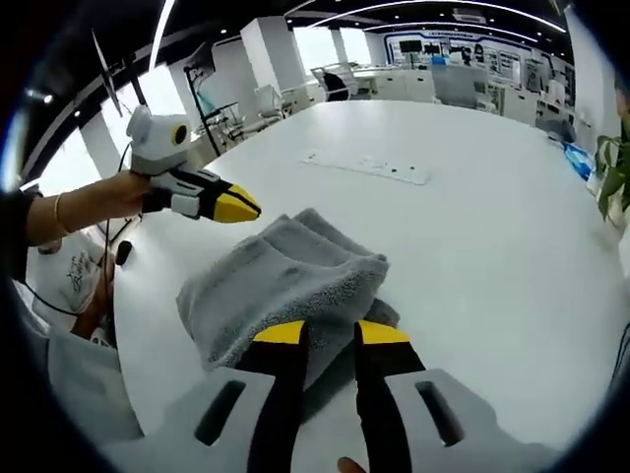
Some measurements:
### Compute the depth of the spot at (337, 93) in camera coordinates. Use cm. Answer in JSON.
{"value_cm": 206.2}

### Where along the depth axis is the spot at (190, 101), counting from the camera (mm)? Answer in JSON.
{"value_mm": 3210}

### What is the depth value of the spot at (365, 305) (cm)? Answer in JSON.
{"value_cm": 13.3}

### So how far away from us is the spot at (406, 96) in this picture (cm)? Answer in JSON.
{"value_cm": 200.9}

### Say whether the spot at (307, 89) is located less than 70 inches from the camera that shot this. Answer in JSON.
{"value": false}

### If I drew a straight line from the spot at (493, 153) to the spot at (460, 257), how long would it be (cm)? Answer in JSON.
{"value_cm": 32.0}

